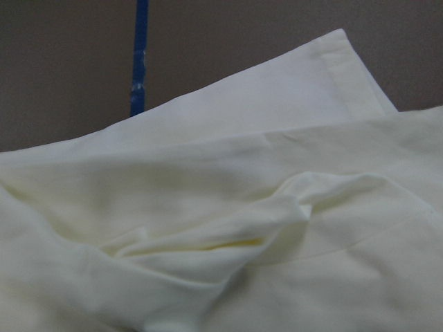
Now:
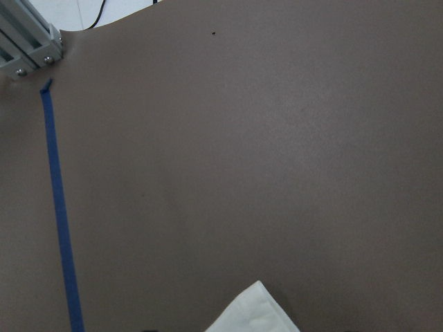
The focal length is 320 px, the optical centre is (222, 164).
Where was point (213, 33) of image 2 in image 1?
out of view
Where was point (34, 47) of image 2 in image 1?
out of view
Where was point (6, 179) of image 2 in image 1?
out of view
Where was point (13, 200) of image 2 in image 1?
out of view
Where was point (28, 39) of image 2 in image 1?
out of view
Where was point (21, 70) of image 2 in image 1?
out of view
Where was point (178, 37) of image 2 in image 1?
out of view
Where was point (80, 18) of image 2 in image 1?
out of view
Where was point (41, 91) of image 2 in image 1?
out of view
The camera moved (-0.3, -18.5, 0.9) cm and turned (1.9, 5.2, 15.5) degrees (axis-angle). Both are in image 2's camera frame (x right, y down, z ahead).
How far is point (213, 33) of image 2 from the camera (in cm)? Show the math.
In image 1: out of view, so can't triangulate
Depth by eye ~ 32.6 cm
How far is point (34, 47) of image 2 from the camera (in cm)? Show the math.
In image 1: out of view, so can't triangulate
Depth by eye ~ 32.7 cm
